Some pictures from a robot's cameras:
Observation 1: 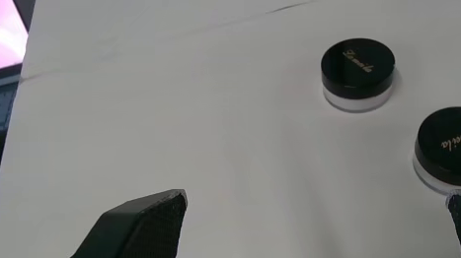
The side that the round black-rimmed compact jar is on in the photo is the right.
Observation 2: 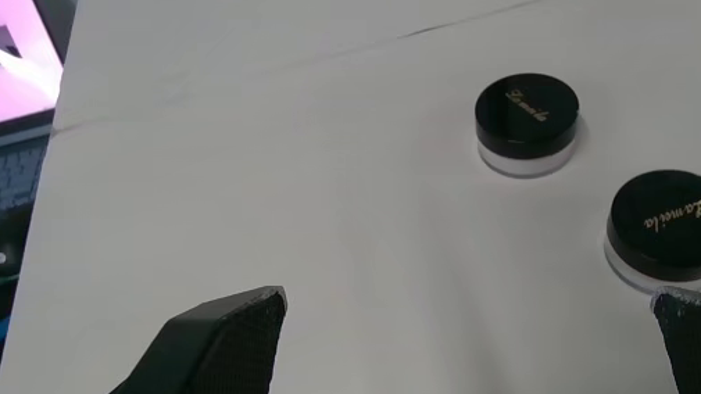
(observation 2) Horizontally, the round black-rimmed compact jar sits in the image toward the right.
